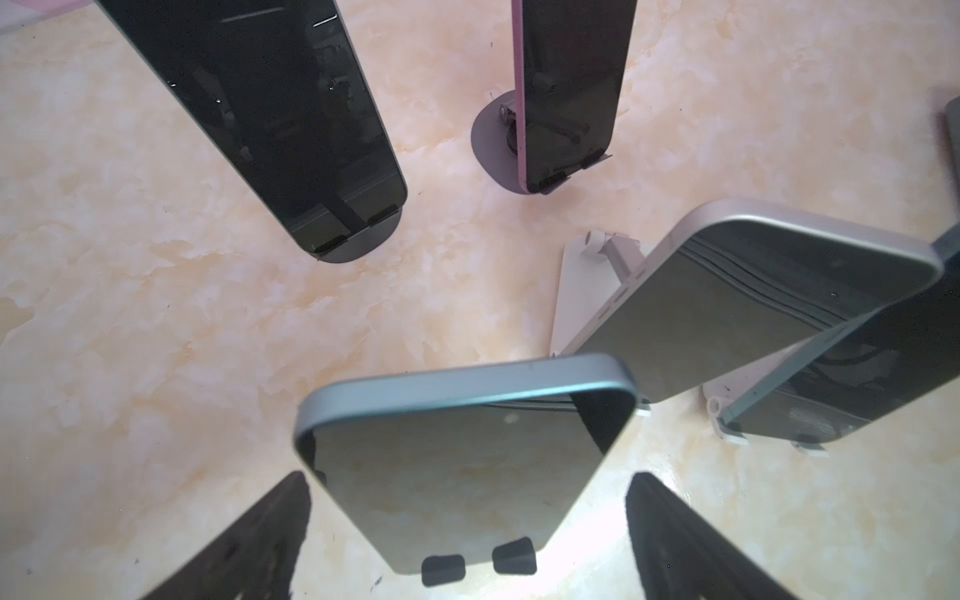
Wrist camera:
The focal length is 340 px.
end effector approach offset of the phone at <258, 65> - 10 centimeters
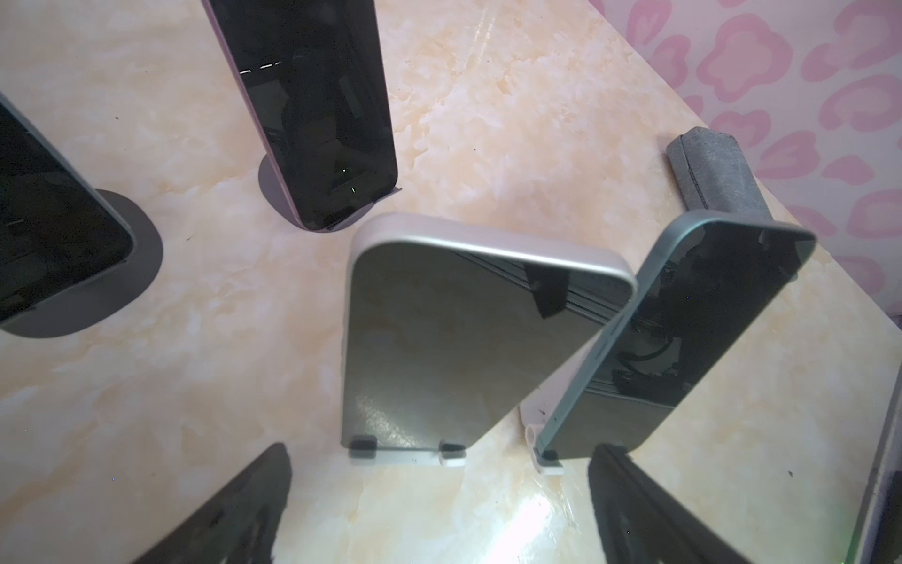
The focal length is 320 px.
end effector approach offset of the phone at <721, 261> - 5 centimeters
